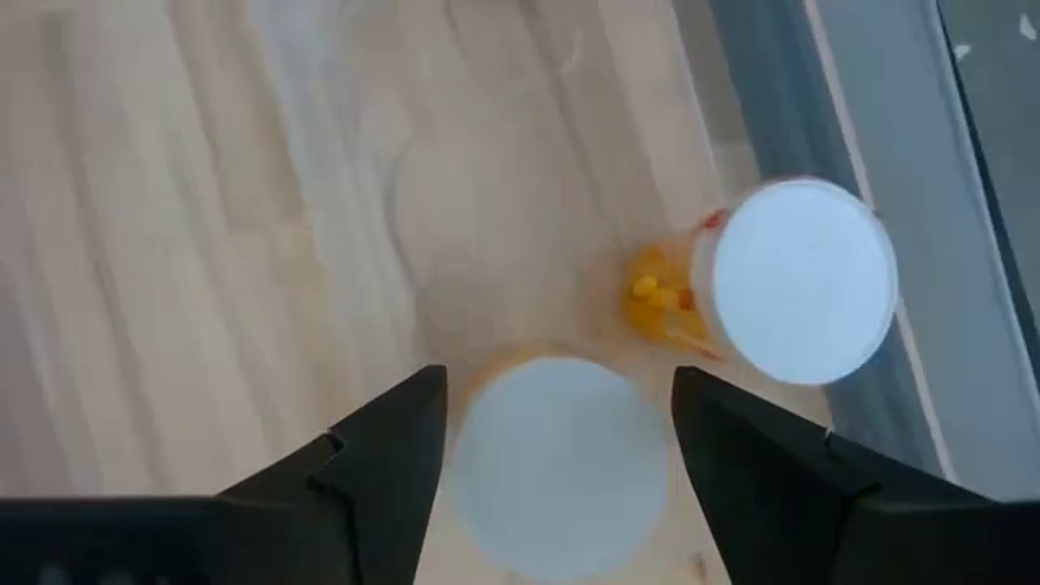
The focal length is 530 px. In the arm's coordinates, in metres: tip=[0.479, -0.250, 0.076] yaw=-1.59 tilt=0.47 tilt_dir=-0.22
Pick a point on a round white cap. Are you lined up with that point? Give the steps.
Round white cap: pixel (558, 473)
Where the gripper would land: (570, 385)
Error right in the picture ≈ -0.003 m
Error up in the picture ≈ -0.017 m
Picture right, in the arm's axes = (cos(yaw), sin(yaw)) = (cos(-1.59), sin(-1.59)) = (-0.019, -1.000)
Picture up, in the arm's axes = (-sin(yaw), cos(yaw)) = (1.000, -0.019)
Move = error right * picture right + error up * picture up = -0.003 * (-0.019, -1.000) + (-0.017) * (1.000, -0.019) = (-0.017, 0.003) m
Target = tip + move = (0.479, -0.250) + (-0.017, 0.003) = (0.462, -0.247) m
Distance to move = sqrt((-0.017)^2 + 0.003^2) = 0.017 m
Lined up (within 0.02 m)? 0.017 < 0.02, so yes
